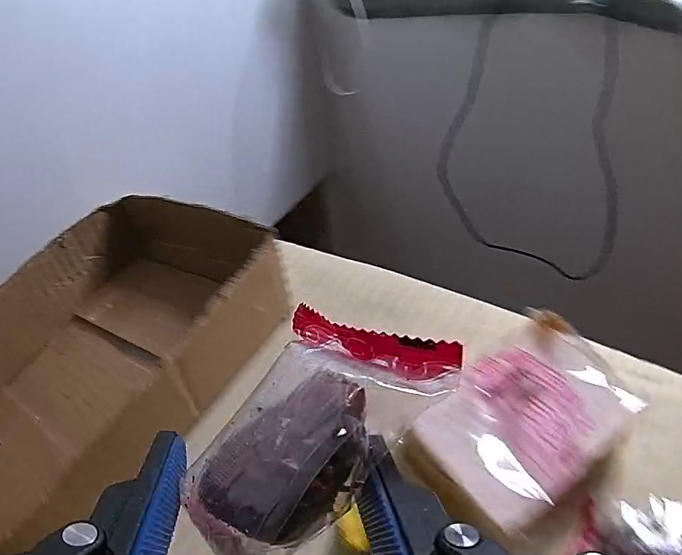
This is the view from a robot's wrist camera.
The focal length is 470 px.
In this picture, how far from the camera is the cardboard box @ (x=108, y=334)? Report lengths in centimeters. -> 30
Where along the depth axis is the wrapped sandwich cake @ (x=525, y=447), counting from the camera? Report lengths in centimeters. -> 18
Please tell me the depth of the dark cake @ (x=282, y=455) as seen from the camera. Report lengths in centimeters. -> 10
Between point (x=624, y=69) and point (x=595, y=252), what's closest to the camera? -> point (x=624, y=69)
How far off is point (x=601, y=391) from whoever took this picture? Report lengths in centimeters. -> 19
